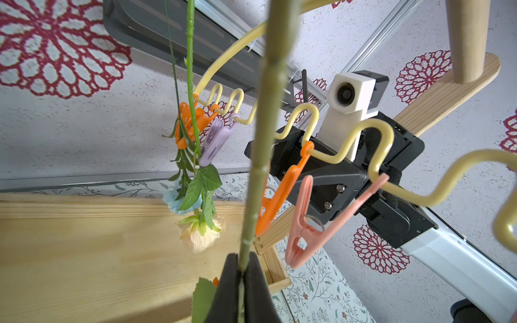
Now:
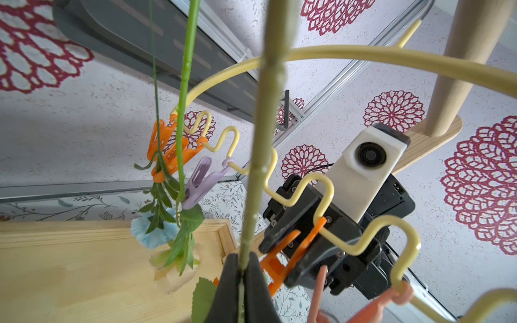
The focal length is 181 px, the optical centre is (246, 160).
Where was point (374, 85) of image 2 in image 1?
[406, 51]
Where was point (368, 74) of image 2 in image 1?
[397, 40]
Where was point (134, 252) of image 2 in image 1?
[175, 227]
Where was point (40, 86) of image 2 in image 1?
[97, 90]
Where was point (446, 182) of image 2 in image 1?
[507, 146]
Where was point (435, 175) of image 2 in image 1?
[493, 139]
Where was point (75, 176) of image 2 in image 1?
[126, 166]
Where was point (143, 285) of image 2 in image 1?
[184, 254]
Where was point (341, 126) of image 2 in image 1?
hidden
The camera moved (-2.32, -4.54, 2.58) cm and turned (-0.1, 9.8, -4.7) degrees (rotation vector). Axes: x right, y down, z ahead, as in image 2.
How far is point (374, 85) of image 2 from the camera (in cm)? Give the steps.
Match in image 1: (406, 51)
Lens distortion: small, but non-square pixels can throw off triangulation
Depth by eye ≈ 68.1 cm
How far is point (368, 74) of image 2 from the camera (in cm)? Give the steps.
Match in image 1: (397, 40)
Lens distortion: small, but non-square pixels can throw off triangulation
Depth by eye ≈ 69.1 cm
